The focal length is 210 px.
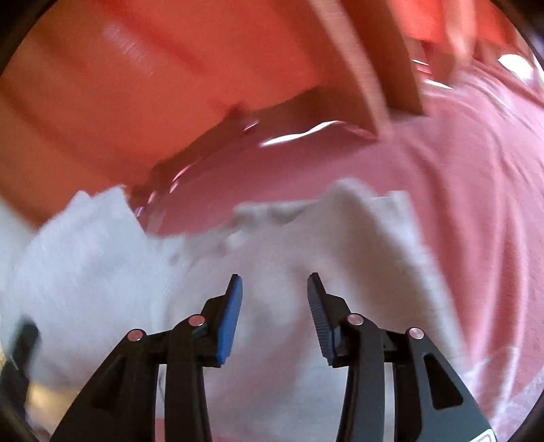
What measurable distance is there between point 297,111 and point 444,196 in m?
0.249

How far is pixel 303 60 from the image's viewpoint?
0.203 m

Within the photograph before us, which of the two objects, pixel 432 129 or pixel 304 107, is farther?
pixel 304 107

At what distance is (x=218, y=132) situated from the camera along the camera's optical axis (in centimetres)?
39.2

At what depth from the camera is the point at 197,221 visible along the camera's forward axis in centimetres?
35.3

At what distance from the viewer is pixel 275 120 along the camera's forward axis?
0.323 meters

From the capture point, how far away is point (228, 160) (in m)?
0.407

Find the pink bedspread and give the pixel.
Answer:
(459, 204)

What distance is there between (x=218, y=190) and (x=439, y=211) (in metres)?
0.342

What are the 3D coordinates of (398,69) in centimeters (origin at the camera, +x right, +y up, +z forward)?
(17.5, 21.9, 18.4)

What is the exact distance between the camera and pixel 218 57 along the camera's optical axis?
8.76 inches

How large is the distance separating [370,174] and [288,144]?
0.165m

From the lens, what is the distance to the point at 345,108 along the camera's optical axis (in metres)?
0.246

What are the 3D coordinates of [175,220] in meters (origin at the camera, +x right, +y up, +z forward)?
(-0.192, 0.017, 0.396)

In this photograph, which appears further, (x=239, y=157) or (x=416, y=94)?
(x=239, y=157)

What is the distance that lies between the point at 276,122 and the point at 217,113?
122mm

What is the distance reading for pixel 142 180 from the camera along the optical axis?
44.2 cm

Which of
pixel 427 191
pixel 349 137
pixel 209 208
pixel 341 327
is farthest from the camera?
pixel 209 208
